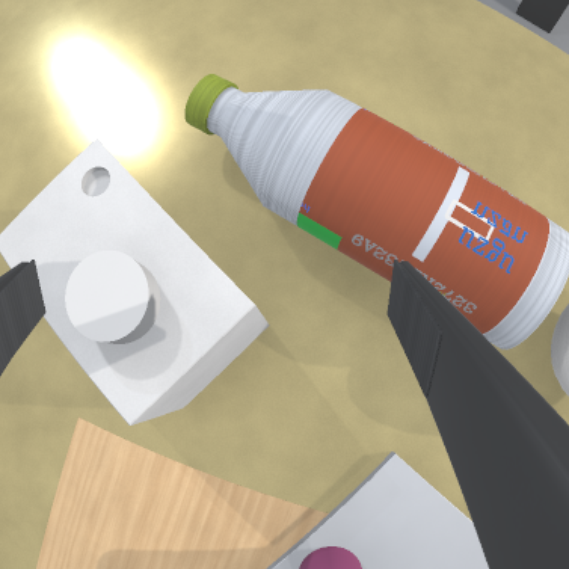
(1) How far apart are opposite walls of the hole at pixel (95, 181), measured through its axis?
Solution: 13mm.
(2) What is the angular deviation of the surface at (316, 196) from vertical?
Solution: 41°.
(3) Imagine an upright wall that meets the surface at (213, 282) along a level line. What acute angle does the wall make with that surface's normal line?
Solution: 0°.
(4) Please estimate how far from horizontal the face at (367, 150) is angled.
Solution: 2°.
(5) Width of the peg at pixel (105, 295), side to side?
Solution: 31mm.
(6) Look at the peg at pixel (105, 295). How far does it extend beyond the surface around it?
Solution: 14mm.
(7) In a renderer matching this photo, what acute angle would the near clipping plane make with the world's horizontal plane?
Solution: 10°.
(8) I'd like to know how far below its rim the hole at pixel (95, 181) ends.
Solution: 3mm.
